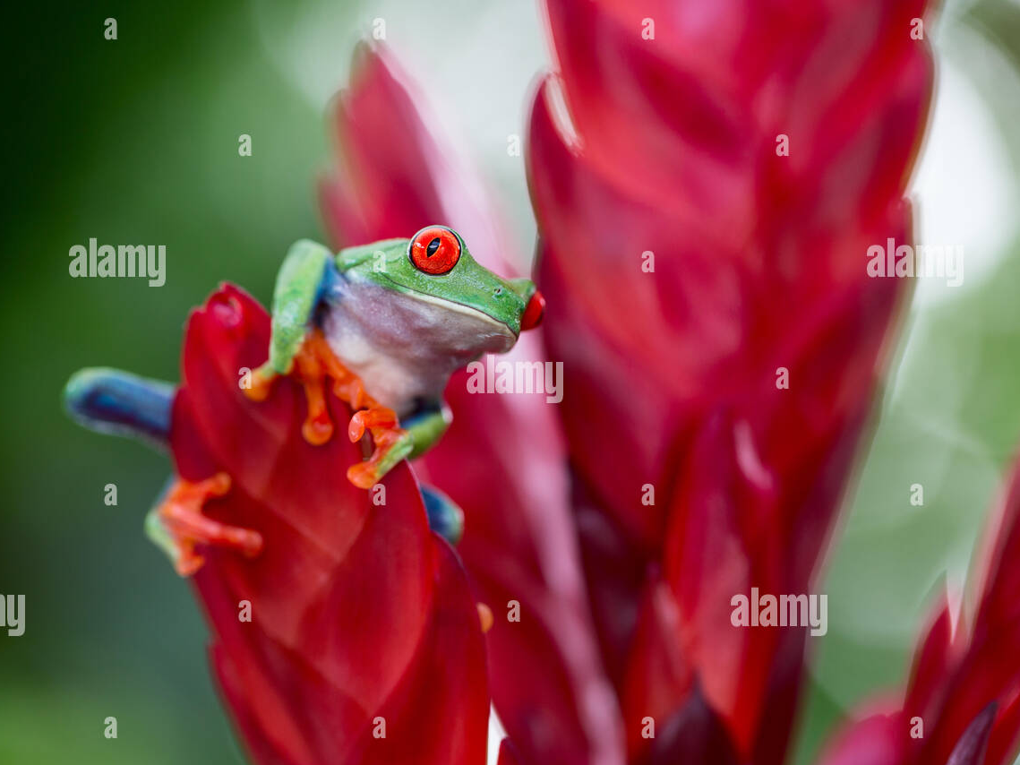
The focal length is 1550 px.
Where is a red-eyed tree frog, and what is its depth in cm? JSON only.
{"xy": [345, 344], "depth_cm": 18.9}
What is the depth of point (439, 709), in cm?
13.2
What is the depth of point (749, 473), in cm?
13.9
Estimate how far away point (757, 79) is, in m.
0.136
